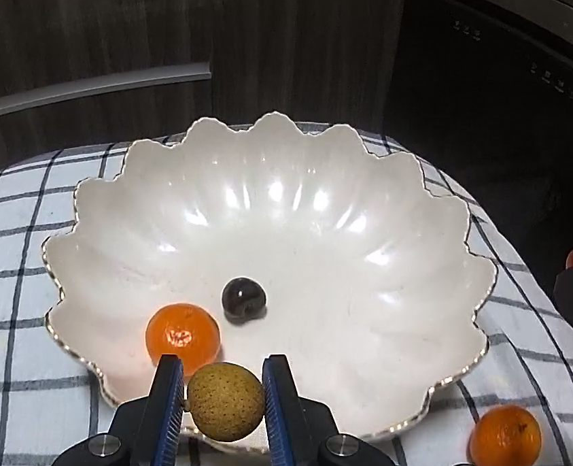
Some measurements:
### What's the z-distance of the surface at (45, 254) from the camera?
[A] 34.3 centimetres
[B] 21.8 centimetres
B

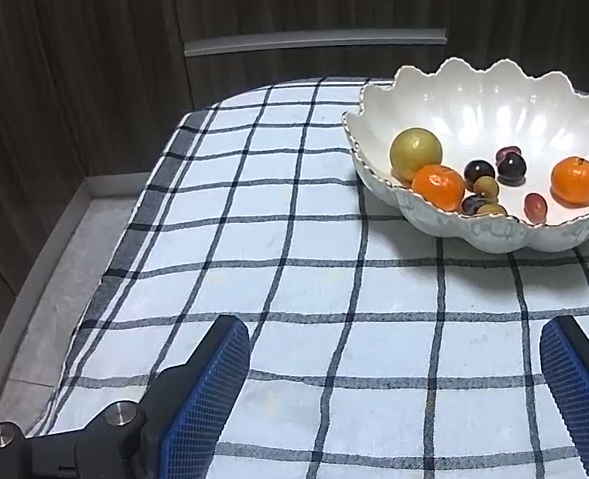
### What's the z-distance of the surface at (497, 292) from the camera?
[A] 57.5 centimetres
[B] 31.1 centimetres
B

